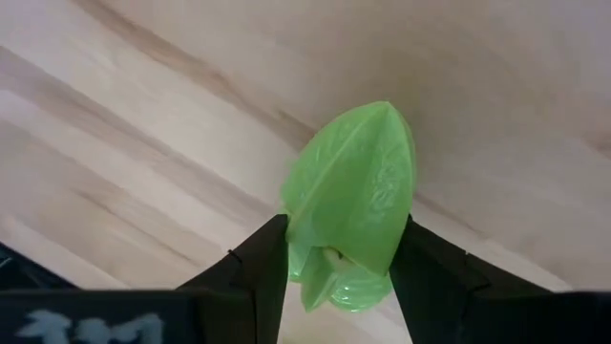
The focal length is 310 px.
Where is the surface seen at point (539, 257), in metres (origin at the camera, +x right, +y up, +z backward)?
(0.094, -0.034, -0.123)

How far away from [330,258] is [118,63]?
4.50 inches

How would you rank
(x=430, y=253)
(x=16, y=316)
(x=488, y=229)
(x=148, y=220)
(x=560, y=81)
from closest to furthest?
(x=16, y=316) → (x=430, y=253) → (x=560, y=81) → (x=488, y=229) → (x=148, y=220)

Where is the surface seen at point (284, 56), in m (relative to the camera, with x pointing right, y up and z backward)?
(-0.007, 0.042, -0.110)

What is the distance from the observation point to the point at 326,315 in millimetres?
167

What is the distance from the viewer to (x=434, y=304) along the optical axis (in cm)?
7.0

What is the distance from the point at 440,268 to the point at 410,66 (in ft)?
0.219

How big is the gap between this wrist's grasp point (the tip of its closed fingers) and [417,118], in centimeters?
4.8

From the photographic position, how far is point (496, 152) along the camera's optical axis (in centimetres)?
10.9

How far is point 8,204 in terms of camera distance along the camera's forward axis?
0.593 feet

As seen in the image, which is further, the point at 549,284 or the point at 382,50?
the point at 549,284

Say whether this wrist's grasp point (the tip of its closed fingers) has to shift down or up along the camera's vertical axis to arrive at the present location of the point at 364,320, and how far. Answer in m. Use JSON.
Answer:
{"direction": "down", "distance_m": 0.060}

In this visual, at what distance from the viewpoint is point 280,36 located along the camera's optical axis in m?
0.108

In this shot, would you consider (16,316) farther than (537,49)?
No

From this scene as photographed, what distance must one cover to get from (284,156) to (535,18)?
0.305 feet

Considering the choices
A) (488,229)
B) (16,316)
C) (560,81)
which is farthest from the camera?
(488,229)

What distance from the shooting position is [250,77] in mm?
116

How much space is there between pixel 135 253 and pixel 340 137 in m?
0.150

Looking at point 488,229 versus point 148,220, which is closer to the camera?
point 488,229

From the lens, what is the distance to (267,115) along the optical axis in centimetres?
12.1

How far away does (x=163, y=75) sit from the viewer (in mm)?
123

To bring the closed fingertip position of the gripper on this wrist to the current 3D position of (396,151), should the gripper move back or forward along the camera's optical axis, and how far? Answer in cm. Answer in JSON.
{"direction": "back", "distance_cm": 2.5}

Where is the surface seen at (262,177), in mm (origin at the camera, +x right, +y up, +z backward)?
(-19, -2, -134)

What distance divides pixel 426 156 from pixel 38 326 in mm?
112

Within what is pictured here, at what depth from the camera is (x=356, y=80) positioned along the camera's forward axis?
0.108 meters

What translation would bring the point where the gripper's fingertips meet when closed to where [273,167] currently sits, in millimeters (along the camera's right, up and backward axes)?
(-24, 21, -22)

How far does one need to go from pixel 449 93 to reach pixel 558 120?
36 millimetres
